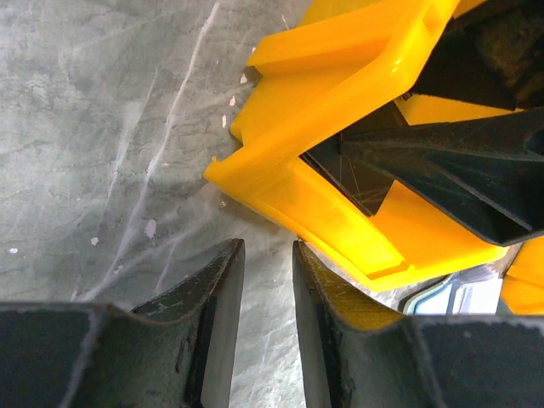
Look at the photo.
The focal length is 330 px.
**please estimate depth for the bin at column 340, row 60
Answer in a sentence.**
The distance from the camera to the bin at column 340, row 60 comes out to 9.8 centimetres.

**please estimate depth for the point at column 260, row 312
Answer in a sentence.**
The distance from the camera to the point at column 260, row 312 comes out to 17.3 centimetres.

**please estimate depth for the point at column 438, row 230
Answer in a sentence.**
The distance from the camera to the point at column 438, row 230 comes out to 15.5 centimetres.

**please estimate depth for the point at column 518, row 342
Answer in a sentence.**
The distance from the camera to the point at column 518, row 342 comes out to 3.2 centimetres.

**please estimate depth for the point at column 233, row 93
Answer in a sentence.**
The distance from the camera to the point at column 233, row 93 comes out to 13.8 centimetres.

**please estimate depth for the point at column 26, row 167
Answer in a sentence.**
The distance from the camera to the point at column 26, row 167 comes out to 10.2 centimetres.

